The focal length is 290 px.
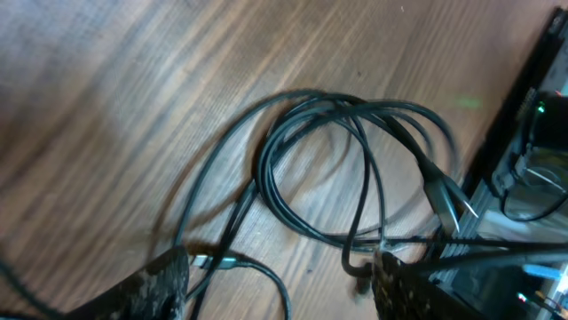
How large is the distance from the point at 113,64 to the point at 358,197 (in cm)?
19.8

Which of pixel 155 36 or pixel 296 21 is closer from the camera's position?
pixel 155 36

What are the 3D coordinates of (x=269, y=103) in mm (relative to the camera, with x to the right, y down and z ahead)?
(-9, -34, 175)

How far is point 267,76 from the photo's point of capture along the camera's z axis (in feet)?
0.56

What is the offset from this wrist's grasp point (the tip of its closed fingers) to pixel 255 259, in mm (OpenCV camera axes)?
(-20, 35, 105)

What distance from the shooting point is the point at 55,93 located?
0.388ft

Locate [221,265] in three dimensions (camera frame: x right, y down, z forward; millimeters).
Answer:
(-40, 66, 182)

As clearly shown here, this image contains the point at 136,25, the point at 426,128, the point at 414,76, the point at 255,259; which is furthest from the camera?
the point at 426,128

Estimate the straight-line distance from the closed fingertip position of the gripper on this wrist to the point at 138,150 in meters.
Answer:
0.09

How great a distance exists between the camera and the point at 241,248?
19.2 cm

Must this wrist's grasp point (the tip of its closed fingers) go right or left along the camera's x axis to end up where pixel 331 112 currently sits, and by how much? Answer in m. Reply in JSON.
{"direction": "right", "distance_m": 0.034}

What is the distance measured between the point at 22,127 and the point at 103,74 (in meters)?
0.04

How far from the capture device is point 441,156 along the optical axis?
0.30 metres

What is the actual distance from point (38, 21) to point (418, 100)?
0.855 ft

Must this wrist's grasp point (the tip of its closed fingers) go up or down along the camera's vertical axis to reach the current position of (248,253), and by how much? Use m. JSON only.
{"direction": "down", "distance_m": 0.030}

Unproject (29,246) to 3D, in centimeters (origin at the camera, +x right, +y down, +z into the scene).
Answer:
(-11.4, 3.8, 12.7)

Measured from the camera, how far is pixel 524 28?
334 millimetres

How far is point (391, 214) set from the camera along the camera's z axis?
281 millimetres

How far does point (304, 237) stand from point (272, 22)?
0.15 metres

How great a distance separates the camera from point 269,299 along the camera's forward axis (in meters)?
0.22

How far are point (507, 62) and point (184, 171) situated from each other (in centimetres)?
38.1

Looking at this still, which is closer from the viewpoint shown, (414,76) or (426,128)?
(414,76)

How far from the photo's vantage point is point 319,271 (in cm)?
24.3

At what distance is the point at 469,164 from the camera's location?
34.8 centimetres

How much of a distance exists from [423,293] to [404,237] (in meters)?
0.27

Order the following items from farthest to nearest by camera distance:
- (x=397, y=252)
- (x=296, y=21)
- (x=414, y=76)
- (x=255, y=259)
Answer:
(x=397, y=252) > (x=414, y=76) > (x=255, y=259) > (x=296, y=21)

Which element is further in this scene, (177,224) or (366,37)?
(366,37)
